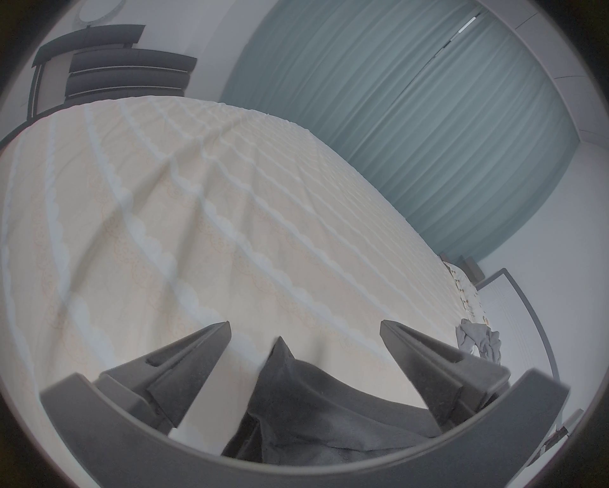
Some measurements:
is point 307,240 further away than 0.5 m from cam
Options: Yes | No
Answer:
No
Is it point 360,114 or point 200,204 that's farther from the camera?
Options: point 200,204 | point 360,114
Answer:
point 360,114
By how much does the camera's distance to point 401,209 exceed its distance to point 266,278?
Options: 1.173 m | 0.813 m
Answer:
1.173 m
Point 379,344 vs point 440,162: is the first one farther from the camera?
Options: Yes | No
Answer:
No
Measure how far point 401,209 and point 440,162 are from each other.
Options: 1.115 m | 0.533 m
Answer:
0.533 m
